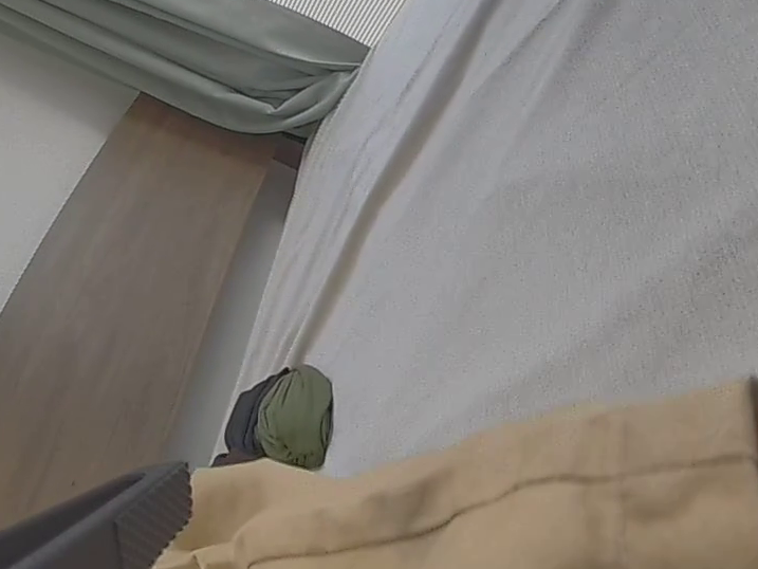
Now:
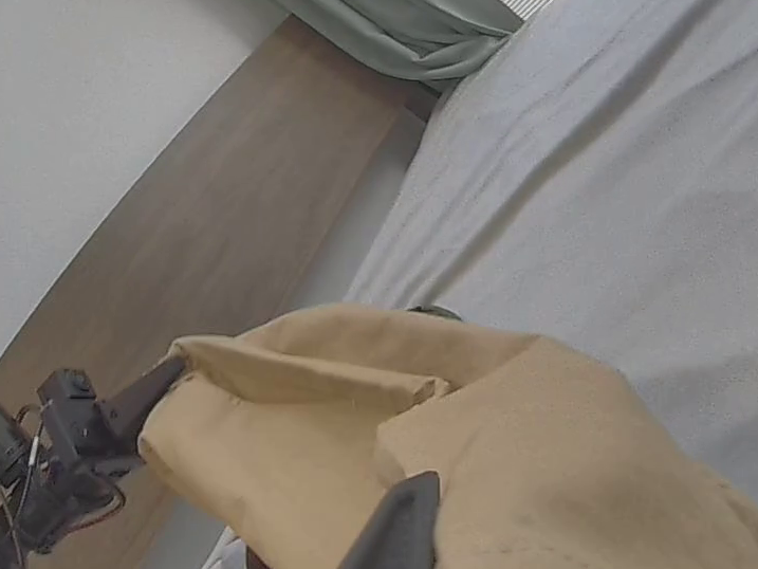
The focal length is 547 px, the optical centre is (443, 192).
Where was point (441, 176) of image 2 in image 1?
[308, 224]
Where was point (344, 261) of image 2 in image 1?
[240, 331]
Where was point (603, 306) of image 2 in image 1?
[426, 333]
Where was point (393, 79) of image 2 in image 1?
[254, 136]
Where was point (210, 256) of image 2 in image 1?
[99, 357]
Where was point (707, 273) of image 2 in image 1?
[509, 275]
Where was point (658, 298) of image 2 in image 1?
[468, 314]
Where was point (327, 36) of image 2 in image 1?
[180, 106]
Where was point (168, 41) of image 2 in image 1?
[22, 145]
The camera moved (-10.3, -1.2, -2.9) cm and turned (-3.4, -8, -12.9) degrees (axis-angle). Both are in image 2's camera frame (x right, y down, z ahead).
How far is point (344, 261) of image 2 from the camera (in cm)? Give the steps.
Match in image 1: (240, 331)
Lens distortion: too large to triangulate
Depth by eye ≈ 122.4 cm
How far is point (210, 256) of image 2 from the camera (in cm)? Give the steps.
Match in image 1: (99, 357)
Lens distortion: too large to triangulate
Depth by eye ≈ 104.2 cm
